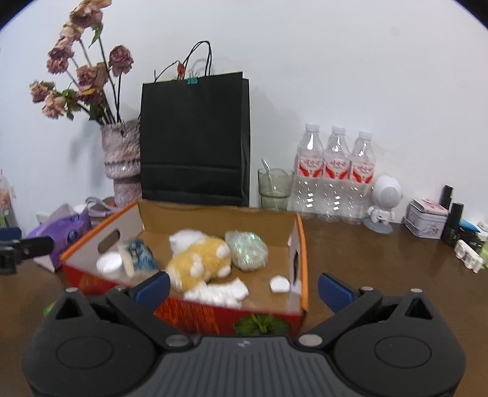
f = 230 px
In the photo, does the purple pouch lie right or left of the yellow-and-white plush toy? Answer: Left.
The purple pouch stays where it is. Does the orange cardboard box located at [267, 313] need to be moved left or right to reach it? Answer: Left.
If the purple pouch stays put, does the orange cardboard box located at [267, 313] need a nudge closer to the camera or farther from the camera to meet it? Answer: Farther.
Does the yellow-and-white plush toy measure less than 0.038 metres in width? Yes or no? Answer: No.
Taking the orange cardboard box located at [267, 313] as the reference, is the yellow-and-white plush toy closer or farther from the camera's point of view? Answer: Farther.
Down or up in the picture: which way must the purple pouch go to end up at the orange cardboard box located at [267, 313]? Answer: Down.
